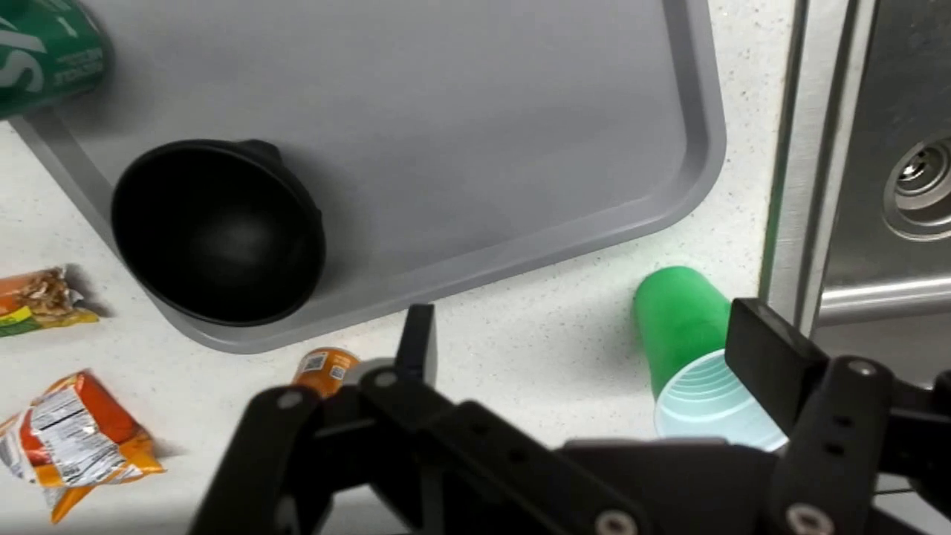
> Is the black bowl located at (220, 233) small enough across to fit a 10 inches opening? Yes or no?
yes
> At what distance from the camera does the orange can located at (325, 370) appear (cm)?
around 41.6 centimetres
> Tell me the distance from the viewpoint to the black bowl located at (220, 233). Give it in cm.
around 36.7 centimetres
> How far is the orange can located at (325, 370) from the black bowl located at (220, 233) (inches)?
around 5.0 inches
